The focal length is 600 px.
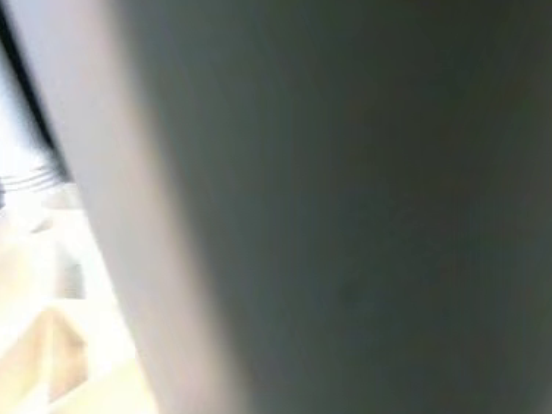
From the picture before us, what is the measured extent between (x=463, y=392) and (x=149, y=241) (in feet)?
0.100

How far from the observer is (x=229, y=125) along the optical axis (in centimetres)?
4.6

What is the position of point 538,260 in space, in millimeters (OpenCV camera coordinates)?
(21, 4, 45)

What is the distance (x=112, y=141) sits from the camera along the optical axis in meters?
0.053

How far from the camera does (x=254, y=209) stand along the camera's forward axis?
0.154ft

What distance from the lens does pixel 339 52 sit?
42mm

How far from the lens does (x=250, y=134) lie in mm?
45

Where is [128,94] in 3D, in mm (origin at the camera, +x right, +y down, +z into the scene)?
(-12, -9, 50)

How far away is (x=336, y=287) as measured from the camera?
46 mm

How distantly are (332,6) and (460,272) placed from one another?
0.022 metres

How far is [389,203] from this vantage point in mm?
44

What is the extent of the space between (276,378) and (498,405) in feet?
0.064

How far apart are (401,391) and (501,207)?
1.8cm

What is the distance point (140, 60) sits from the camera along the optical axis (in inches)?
1.91

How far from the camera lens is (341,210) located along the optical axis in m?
0.045

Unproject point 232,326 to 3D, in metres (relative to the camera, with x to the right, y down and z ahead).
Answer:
(-0.004, 0.010, 0.052)

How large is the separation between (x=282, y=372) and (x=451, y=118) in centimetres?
2.5

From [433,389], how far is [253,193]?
22mm
